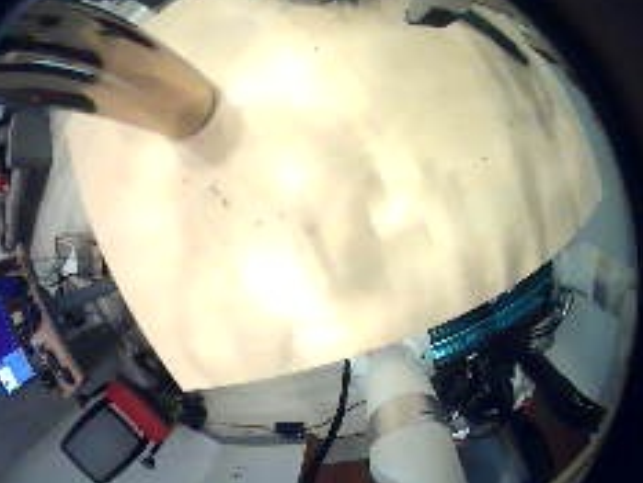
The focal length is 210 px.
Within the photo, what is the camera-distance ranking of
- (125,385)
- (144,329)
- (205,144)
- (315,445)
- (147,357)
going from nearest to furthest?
1. (205,144)
2. (144,329)
3. (125,385)
4. (147,357)
5. (315,445)

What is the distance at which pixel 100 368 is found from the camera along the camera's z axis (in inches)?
31.91

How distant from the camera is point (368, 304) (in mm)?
265

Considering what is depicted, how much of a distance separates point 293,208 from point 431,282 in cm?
19.8

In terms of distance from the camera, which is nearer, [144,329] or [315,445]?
[144,329]

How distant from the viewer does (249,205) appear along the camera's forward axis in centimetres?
25.4

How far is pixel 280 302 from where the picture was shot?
0.27 metres

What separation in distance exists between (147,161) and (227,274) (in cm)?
23.1

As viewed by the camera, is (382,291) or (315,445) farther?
(315,445)

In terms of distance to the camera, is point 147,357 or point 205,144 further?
point 147,357

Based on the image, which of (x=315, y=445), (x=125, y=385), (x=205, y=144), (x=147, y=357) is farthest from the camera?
(x=315, y=445)

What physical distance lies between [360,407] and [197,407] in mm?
1196

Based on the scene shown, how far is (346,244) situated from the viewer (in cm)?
25.8

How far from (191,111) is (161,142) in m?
0.10

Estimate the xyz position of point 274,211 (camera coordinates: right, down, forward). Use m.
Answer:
(-0.056, -0.039, 0.255)

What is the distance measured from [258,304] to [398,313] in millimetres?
191

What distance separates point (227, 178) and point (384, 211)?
0.20 meters

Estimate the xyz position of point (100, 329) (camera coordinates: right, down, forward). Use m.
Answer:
(-1.733, 0.651, 0.916)

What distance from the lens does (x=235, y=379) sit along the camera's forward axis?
0.28 metres

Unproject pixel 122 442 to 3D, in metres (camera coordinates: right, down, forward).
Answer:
(-1.109, 1.201, 0.442)

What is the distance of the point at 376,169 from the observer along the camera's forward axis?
0.815ft

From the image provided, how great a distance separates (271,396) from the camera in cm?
104.2

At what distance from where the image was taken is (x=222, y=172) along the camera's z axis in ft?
0.82
